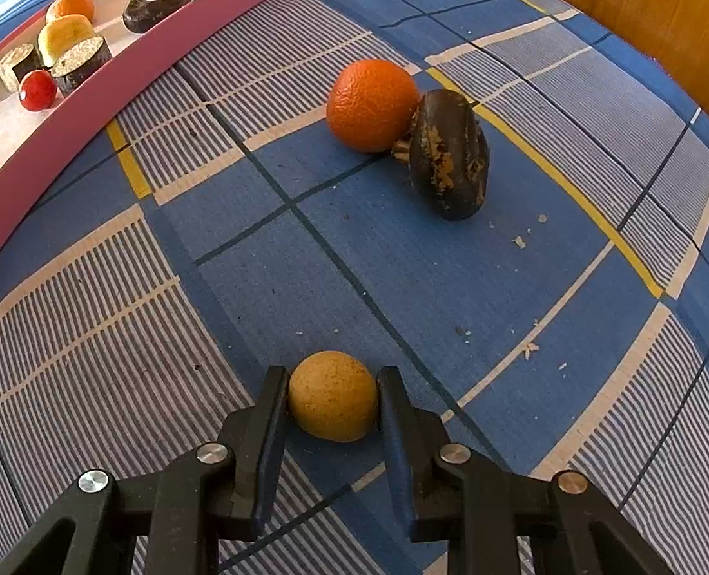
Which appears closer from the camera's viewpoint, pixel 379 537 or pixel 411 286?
pixel 379 537

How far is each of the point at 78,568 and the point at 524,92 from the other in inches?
9.98

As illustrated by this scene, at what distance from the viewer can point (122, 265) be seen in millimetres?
134

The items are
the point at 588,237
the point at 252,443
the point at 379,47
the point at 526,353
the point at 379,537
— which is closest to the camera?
the point at 252,443

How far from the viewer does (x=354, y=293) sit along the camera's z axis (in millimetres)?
137

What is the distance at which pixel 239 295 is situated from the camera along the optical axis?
0.134 m

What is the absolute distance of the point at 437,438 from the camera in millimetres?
91

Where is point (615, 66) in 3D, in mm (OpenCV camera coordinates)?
(195, -158, 210)

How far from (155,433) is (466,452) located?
9.6cm

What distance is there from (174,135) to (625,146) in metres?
0.239

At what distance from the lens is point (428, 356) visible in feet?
0.426

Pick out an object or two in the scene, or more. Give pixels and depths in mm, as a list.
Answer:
- small round yellow fruit (334, 396): 105 mm
- blue checked cloth (276, 223): 146 mm

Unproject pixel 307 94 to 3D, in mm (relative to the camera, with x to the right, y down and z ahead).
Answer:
(-22, -93, 175)

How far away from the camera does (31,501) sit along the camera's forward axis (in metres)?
0.093

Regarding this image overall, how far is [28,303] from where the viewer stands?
123mm

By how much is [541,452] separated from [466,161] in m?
0.102

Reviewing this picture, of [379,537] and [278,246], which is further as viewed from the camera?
[278,246]

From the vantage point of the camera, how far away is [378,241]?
14.6cm
